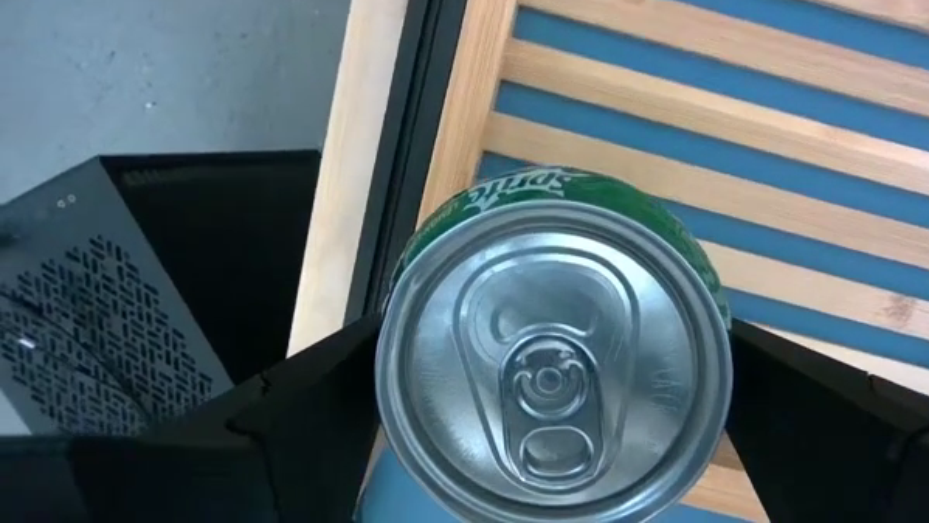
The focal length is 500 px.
Query: How far is the can near <552, 354> from the end effector fingertips (inches)? Number only.
Result: 1.3
